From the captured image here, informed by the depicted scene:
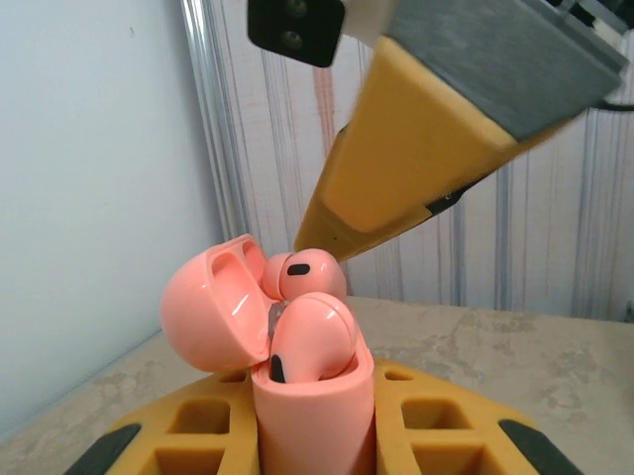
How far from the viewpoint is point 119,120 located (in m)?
0.689

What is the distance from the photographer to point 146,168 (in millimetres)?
744

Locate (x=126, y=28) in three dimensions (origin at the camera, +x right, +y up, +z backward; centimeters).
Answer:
(-34.1, 37.8, -69.7)

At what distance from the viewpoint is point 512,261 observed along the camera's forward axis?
2.125ft

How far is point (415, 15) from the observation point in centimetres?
8.2

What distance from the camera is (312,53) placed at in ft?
0.541

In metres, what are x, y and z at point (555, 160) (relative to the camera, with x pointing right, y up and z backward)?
(0.367, 0.112, -0.579)

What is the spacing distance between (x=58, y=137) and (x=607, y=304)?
90.2 cm

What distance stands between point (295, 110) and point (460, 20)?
0.691 metres

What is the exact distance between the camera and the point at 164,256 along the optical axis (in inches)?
31.18

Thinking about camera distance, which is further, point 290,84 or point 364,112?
point 290,84

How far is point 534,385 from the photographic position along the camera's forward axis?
1.455 ft

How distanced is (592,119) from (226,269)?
0.648m

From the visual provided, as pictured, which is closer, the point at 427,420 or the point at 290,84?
the point at 427,420

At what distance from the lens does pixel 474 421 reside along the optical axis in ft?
0.201

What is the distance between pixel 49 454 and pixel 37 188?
14.45 inches

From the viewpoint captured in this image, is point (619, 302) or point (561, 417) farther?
point (619, 302)
